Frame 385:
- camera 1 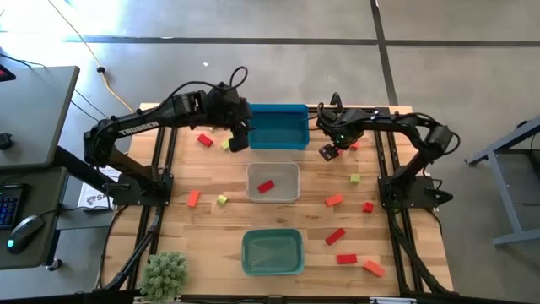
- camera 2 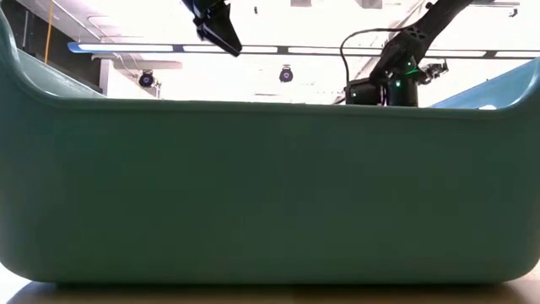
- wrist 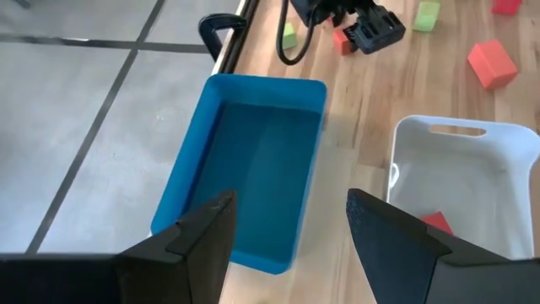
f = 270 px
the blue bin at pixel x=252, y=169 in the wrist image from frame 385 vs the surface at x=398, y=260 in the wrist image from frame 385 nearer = The surface at x=398, y=260 in the wrist image from frame 385.
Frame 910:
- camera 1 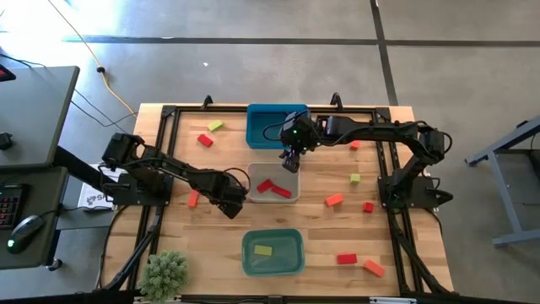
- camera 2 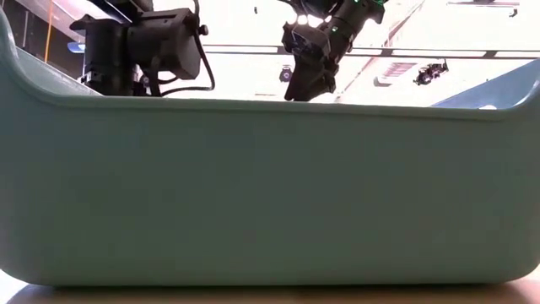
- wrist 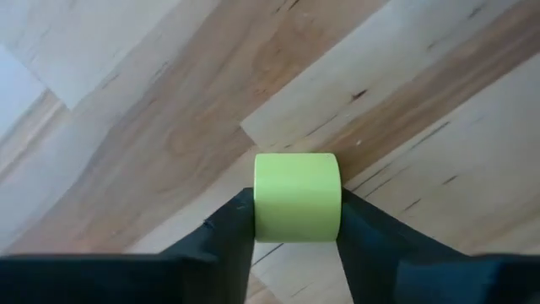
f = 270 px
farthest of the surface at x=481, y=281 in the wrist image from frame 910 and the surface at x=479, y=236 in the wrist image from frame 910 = The surface at x=479, y=236 in the wrist image from frame 910.
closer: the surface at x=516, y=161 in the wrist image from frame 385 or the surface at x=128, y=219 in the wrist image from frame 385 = The surface at x=516, y=161 in the wrist image from frame 385.
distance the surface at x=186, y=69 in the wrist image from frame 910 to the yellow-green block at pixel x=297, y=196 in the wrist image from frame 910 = 5.6 cm.
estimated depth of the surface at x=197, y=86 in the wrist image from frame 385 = 163.4 cm.
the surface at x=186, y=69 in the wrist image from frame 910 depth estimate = 9.2 cm.
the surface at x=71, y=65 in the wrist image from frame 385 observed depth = 198.5 cm.
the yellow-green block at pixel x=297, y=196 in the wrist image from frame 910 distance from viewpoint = 8.8 cm.
